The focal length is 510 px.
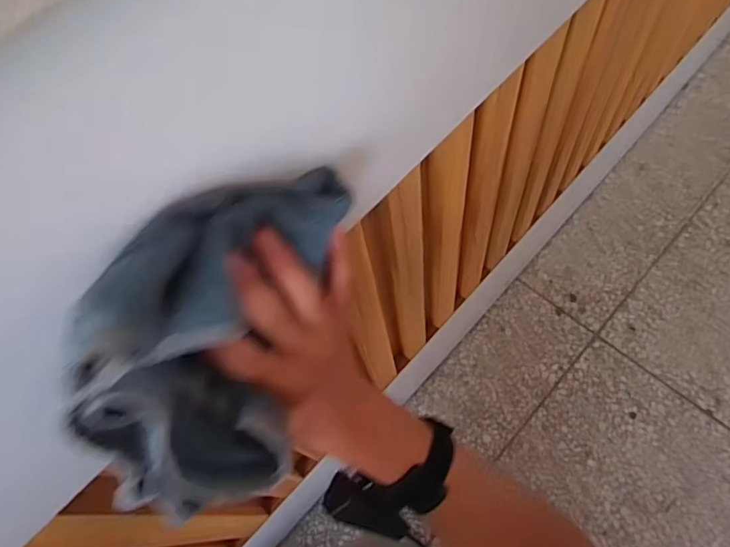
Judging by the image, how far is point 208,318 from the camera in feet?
0.68

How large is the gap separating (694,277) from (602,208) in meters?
0.23

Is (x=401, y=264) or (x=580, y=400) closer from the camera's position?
(x=401, y=264)

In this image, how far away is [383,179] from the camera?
349mm

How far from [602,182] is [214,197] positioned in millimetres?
1109

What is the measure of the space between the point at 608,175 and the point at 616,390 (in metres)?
0.49

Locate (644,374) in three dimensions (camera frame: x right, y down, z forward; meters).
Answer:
(0.522, 0.188, 0.948)

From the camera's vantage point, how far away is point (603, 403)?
931 millimetres

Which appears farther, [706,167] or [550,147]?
[706,167]

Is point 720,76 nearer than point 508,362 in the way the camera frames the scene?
No

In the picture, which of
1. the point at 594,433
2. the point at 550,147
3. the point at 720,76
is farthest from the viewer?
the point at 720,76

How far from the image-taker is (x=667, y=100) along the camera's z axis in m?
1.21

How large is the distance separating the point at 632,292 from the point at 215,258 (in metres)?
1.00

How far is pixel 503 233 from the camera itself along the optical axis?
73.7 cm

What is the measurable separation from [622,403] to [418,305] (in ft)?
1.78

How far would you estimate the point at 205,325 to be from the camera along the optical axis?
20.7 cm

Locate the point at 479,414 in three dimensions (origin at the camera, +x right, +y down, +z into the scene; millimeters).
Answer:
(211, 261, 944)

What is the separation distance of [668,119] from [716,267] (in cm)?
38.9

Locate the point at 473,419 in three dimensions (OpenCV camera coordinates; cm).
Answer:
(19.9, 26.9, 94.1)

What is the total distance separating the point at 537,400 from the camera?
0.95 meters

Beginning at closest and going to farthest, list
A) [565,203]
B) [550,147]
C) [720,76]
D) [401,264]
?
[401,264] < [550,147] < [565,203] < [720,76]

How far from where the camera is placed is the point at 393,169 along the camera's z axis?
0.35 meters

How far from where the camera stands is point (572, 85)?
1.847 ft
